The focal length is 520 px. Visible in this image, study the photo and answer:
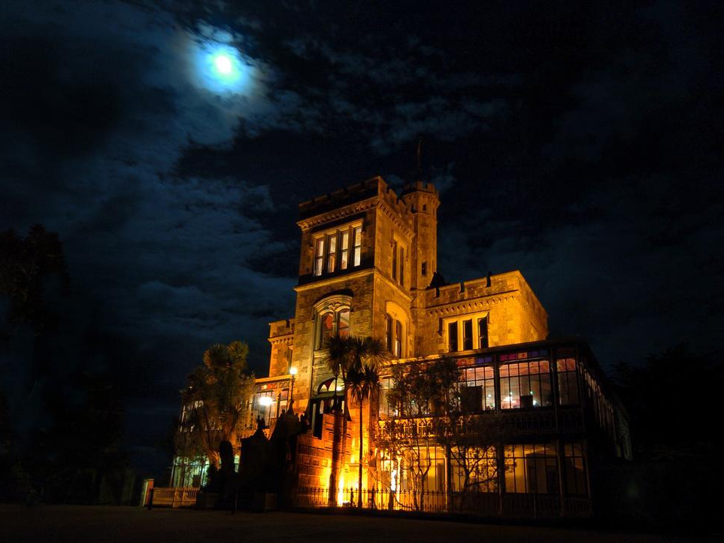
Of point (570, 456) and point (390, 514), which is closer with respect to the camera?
point (390, 514)

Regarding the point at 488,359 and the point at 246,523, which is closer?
the point at 246,523

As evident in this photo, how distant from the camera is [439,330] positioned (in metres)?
35.9

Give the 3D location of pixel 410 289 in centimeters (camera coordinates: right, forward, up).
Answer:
(355, 3810, -131)

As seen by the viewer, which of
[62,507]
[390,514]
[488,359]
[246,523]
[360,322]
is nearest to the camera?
[246,523]

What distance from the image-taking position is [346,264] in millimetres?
35491

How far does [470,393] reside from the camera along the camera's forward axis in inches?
969

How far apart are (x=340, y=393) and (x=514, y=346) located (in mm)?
10385

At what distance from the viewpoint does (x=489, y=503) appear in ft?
68.9

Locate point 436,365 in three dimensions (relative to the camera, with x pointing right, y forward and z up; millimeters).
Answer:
(3566, 24755, -4486)

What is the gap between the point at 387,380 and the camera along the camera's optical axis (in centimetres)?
2918

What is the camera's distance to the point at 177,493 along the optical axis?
24302 mm

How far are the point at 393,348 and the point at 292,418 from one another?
12052 millimetres

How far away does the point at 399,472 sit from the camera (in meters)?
26.4

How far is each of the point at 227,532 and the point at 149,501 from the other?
48.6 feet

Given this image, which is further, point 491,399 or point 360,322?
point 360,322

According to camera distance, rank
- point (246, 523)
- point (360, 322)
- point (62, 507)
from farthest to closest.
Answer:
point (360, 322) > point (62, 507) > point (246, 523)

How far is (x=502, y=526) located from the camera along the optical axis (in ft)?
51.1

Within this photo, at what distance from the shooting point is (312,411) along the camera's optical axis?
30.9 meters

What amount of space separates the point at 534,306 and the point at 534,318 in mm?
906

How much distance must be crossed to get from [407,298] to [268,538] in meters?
27.4

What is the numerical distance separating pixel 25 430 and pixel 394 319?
1037 inches

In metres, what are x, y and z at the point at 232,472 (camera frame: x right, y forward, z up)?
(-5.45, 21.98, -8.50)
